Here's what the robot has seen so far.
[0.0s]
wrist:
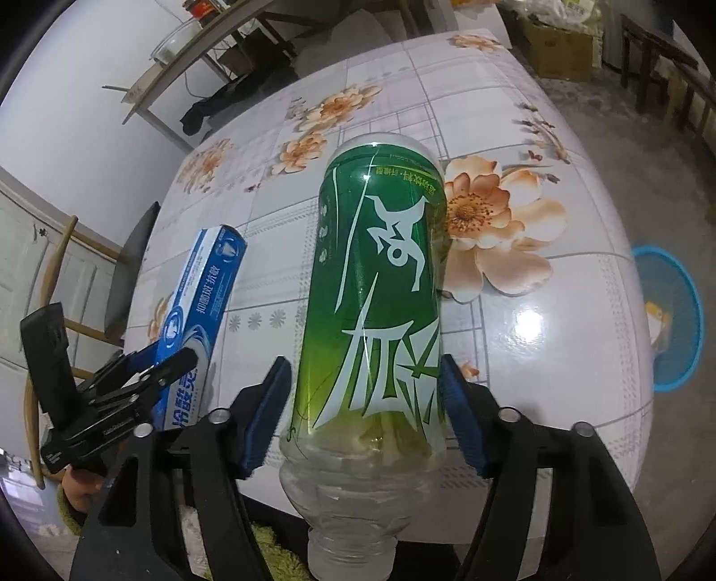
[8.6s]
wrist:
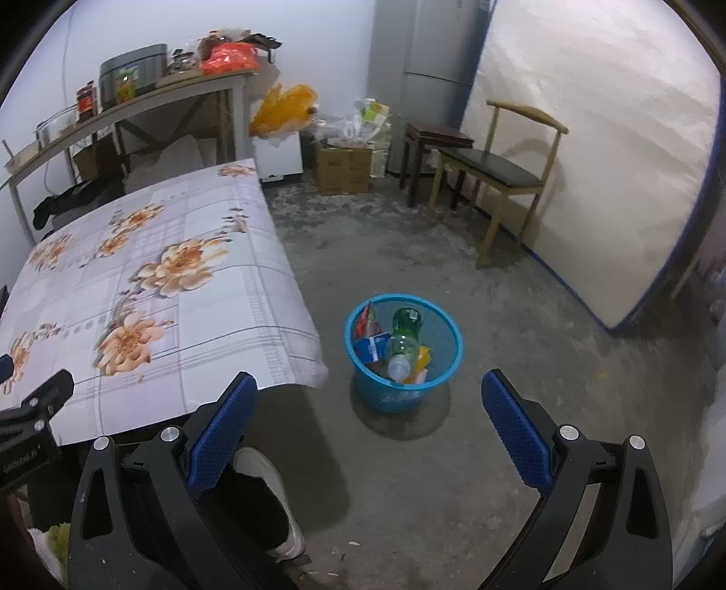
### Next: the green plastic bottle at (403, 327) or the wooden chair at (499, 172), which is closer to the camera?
The green plastic bottle.

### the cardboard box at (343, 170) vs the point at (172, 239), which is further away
The cardboard box at (343, 170).

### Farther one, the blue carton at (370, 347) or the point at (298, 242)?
The point at (298, 242).

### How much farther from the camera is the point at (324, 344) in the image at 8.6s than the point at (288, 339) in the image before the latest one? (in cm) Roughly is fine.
59 centimeters.

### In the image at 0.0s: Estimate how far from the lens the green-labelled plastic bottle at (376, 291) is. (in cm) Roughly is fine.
10 centimeters.

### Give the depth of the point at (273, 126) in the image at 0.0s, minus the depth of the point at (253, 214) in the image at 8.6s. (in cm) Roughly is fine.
-5 centimeters.

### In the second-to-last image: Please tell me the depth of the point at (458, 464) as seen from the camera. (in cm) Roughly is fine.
11 centimeters.

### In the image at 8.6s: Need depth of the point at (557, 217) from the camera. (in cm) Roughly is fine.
103 centimeters.

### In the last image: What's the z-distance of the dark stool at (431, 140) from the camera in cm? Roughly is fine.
114 centimeters.

